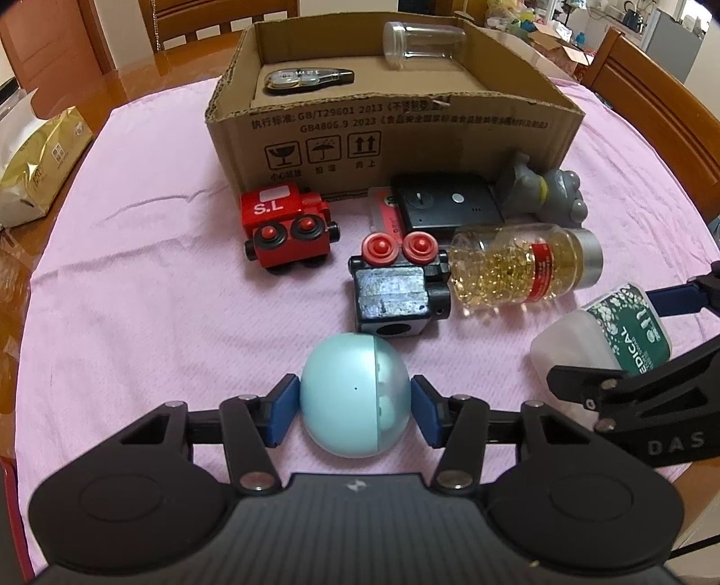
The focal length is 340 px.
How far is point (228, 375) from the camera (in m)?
0.16
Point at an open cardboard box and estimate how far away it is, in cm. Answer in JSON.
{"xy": [405, 131], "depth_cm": 17.6}
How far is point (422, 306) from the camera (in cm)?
15.4
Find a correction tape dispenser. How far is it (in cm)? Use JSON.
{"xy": [308, 81], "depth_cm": 26.0}
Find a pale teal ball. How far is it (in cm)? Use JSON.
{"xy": [346, 396], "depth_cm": 13.3}
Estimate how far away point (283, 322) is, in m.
0.18
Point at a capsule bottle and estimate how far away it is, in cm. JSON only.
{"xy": [522, 266], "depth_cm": 15.2}
